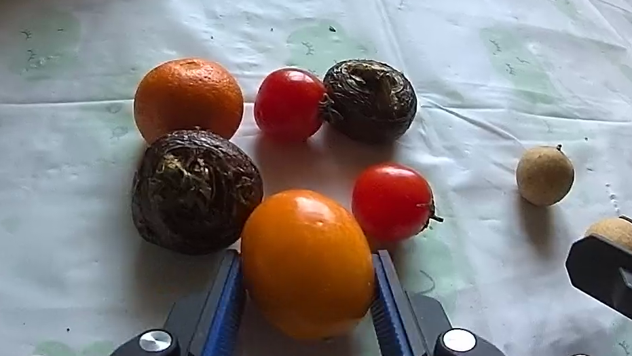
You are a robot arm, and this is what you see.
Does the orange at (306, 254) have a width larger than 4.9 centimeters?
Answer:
No.
